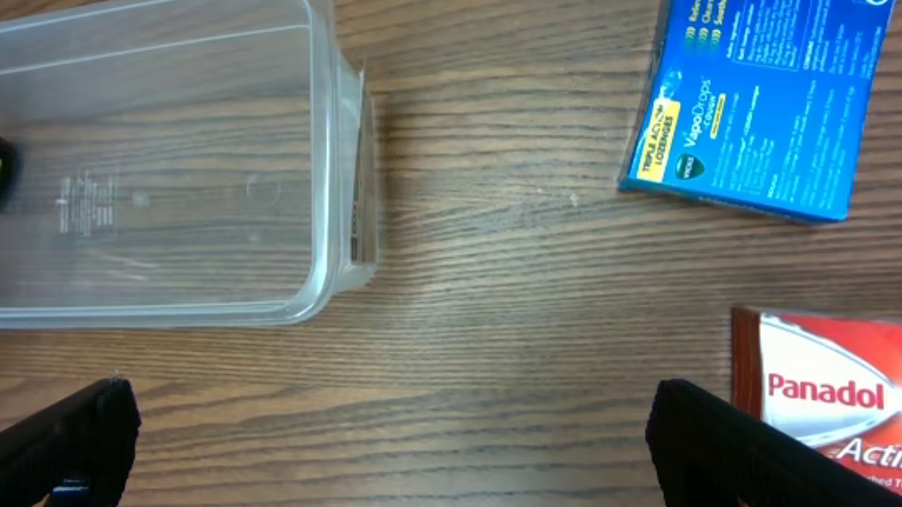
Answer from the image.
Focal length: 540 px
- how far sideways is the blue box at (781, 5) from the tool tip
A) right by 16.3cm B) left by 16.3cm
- A) right by 16.3cm
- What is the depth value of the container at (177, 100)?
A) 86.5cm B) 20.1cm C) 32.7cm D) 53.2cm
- C) 32.7cm
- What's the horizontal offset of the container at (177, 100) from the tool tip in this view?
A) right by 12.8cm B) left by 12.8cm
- B) left by 12.8cm
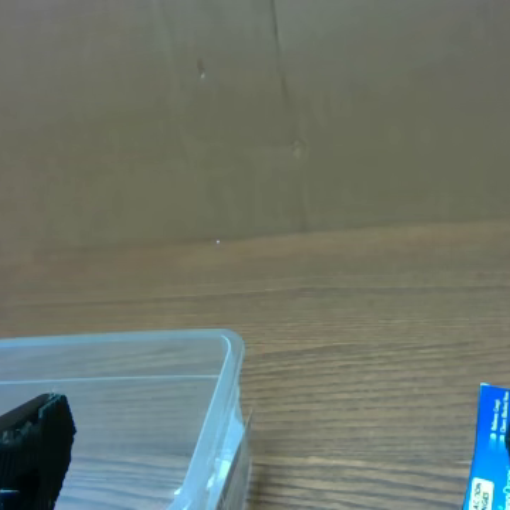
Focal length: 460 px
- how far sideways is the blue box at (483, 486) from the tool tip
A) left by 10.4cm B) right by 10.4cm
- B) right by 10.4cm
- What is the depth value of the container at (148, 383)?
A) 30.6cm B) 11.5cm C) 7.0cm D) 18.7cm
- A) 30.6cm
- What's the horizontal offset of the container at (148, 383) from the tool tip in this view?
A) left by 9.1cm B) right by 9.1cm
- A) left by 9.1cm
